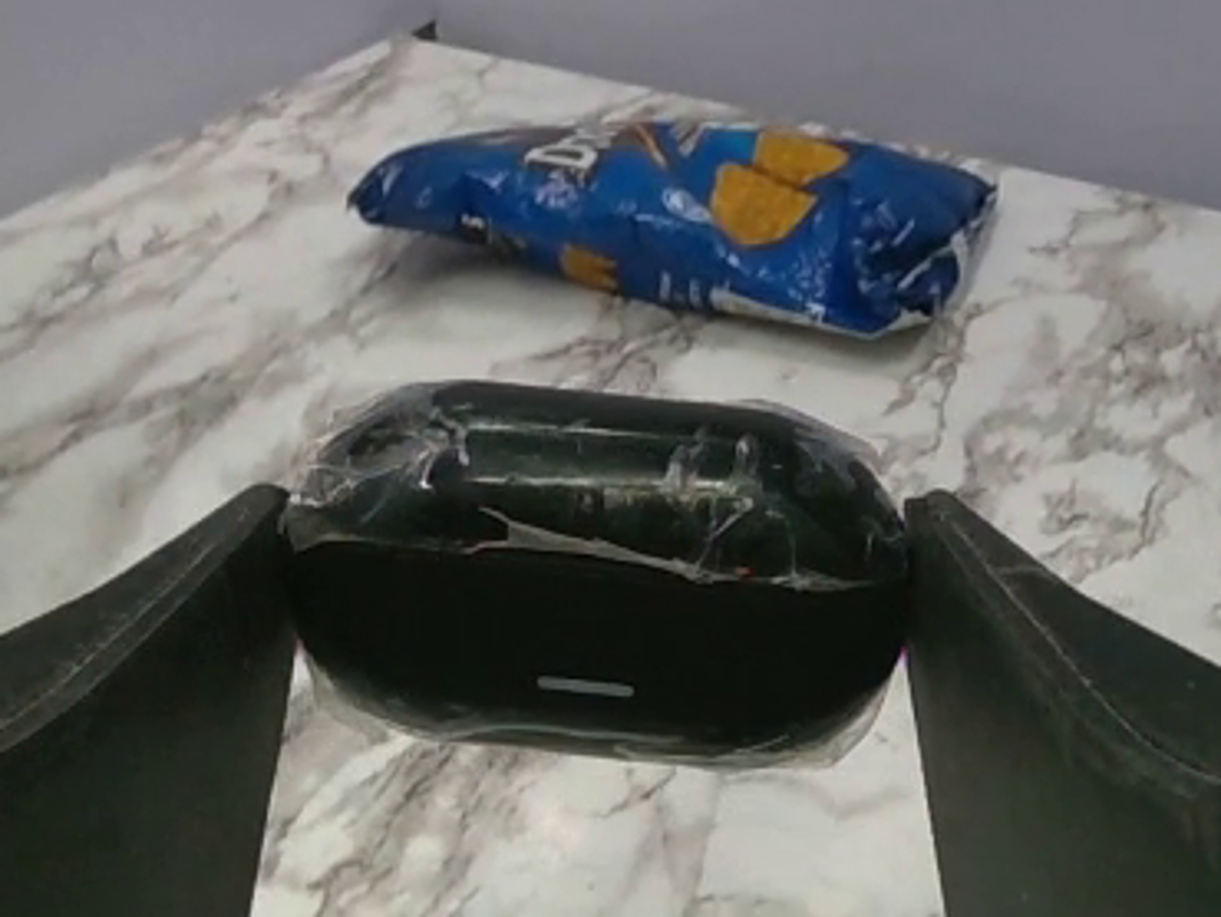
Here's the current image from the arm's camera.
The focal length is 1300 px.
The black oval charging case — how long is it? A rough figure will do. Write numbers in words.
Six centimetres.
